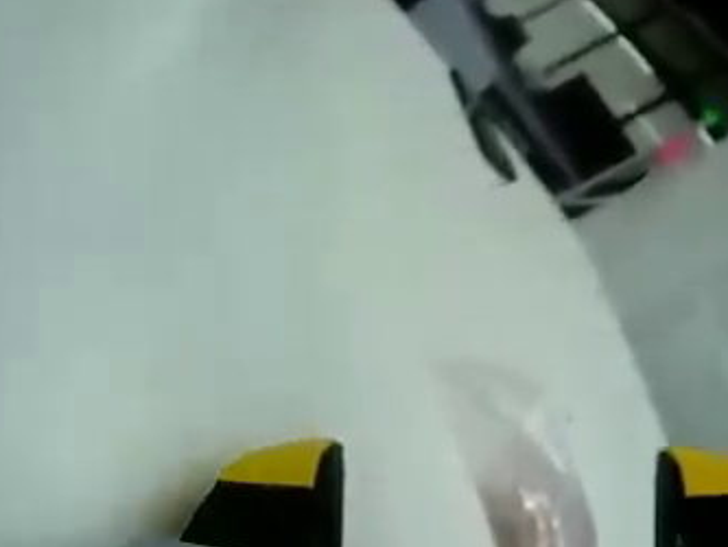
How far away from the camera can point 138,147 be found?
0.427 ft

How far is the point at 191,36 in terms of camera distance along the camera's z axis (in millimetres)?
171

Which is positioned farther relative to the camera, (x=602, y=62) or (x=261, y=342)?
(x=602, y=62)

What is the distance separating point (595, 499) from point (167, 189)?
13.00 inches

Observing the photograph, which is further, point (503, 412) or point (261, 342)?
point (503, 412)

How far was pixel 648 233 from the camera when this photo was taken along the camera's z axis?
231.6cm

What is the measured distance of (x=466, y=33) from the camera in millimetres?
2078

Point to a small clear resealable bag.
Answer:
[521, 471]

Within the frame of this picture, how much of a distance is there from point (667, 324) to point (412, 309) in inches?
98.94

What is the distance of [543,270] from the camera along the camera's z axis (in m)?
0.486

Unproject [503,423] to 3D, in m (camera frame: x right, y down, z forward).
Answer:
(0.072, 0.083, 0.235)

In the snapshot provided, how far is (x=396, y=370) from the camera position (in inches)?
7.38

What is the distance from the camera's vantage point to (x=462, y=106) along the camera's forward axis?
0.548 meters

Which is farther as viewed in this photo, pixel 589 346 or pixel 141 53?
pixel 589 346

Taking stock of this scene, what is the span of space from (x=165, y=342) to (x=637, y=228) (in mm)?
2796

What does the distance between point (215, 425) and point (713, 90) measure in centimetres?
406.9

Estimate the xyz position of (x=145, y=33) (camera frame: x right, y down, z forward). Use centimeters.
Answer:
(-9.0, -8.6, 14.7)

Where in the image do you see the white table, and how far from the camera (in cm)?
(88, 241), 10.5 cm

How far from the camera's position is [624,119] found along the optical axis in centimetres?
321.6
